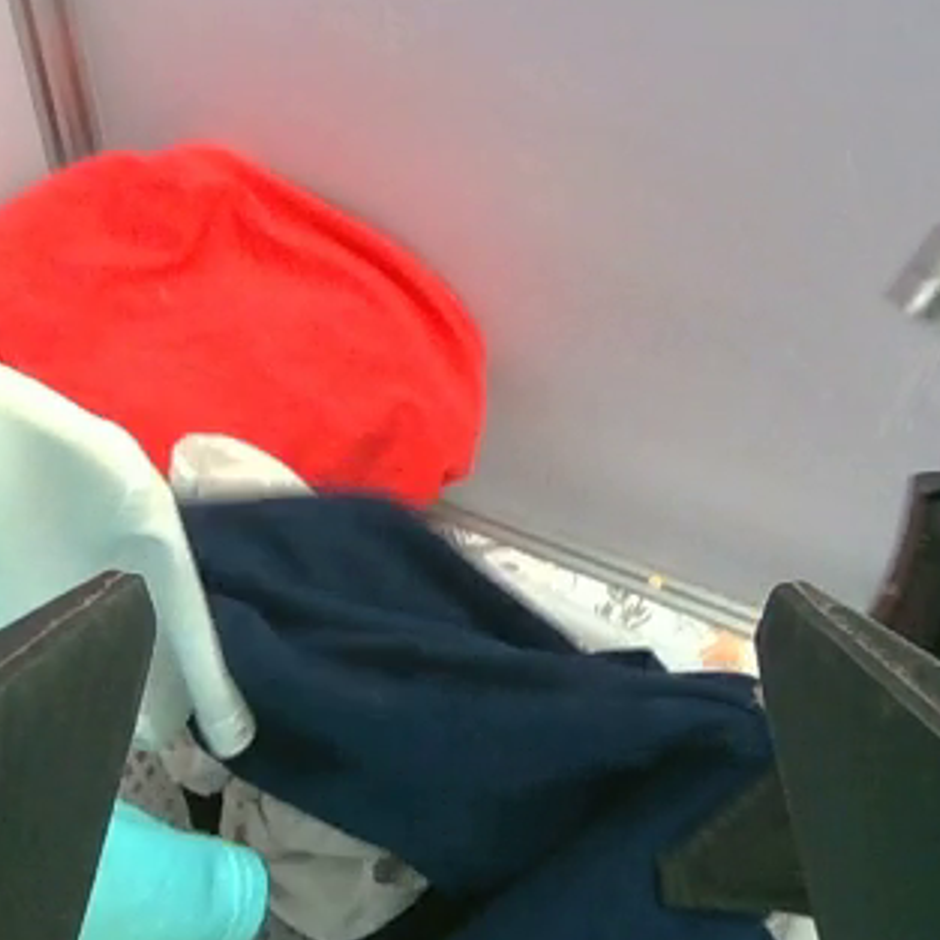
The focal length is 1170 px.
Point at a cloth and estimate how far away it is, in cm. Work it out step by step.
Pixel: (178, 289)
Edges: (6, 204), (474, 457)
Size in pixels = √((474 − 6)² + (457 − 204)²) = 532 px
True size ≈ 33.6 cm
Distance from the camera = focal length × true size ÷ size in pixels = 1170 × 33.6 ÷ 532 = 73.9 cm
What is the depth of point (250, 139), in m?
0.784
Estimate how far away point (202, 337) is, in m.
0.710
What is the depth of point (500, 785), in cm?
31.9
